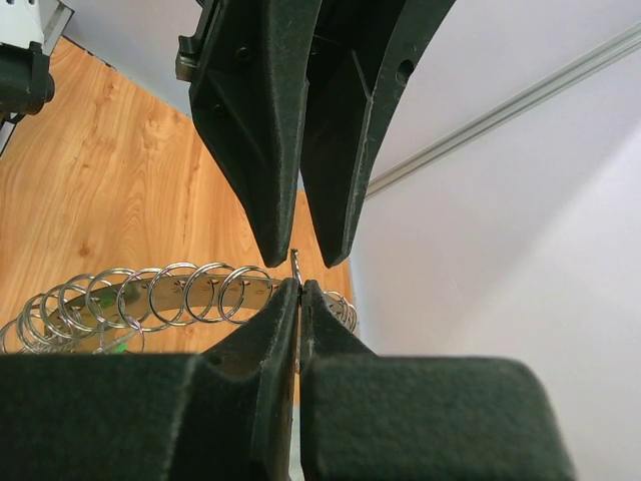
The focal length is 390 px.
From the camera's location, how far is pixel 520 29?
0.720 metres

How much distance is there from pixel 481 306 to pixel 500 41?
50.9 cm

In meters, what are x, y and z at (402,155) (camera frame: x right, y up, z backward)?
(0.211, 0.205, -0.972)

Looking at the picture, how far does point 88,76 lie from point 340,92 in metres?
0.619

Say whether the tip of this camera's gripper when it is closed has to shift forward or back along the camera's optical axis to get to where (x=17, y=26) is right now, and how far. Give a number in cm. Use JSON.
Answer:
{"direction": "forward", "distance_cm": 21.0}

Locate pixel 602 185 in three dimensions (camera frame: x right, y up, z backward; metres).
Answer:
(0.506, 0.092, -0.685)

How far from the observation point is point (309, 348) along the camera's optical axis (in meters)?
0.082

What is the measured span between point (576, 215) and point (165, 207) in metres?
0.711

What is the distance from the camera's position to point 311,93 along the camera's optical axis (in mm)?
164

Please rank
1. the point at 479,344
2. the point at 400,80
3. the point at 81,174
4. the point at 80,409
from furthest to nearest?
the point at 479,344, the point at 81,174, the point at 400,80, the point at 80,409

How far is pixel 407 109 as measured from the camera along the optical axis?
0.854 m

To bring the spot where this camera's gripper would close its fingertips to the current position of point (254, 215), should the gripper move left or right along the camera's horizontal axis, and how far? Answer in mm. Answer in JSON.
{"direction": "left", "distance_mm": 18}

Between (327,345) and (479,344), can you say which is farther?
(479,344)

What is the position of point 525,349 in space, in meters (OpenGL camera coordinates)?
(0.361, -0.193, -0.672)

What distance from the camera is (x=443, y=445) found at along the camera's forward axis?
29 mm

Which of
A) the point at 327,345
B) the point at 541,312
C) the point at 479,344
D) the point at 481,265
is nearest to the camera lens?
the point at 327,345

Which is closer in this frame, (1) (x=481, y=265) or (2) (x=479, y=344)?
(2) (x=479, y=344)

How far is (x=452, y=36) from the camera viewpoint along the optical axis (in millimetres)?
722

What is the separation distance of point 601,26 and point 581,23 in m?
0.044

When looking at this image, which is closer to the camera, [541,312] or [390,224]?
[541,312]

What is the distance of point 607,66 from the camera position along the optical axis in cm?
75.6

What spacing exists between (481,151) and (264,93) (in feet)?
2.774

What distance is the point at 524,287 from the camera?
2.331ft

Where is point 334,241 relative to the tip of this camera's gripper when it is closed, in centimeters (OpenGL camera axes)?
(1.3, 1.8, -1.1)

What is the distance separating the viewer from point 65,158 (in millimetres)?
522

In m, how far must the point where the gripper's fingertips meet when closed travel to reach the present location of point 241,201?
0.044

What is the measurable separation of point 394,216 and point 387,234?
49 mm
